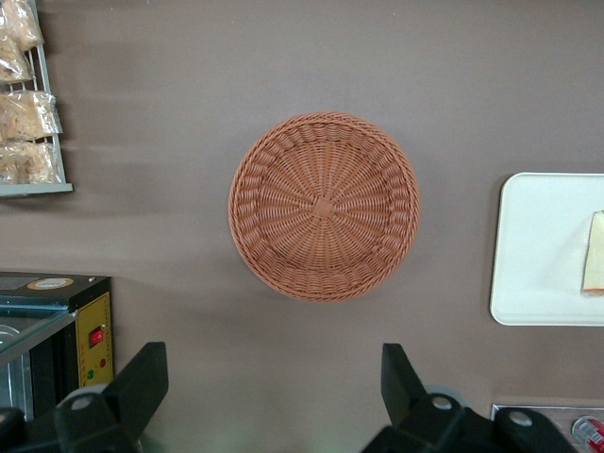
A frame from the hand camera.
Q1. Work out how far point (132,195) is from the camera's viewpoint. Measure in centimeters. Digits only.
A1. 61.3

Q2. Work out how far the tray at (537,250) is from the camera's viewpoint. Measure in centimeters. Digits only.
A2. 62.4

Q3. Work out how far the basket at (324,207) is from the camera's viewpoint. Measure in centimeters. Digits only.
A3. 60.1

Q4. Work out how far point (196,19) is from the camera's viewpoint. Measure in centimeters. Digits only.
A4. 57.1

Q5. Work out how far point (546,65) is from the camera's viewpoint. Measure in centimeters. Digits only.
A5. 58.1

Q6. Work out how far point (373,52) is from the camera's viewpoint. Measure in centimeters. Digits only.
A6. 57.8

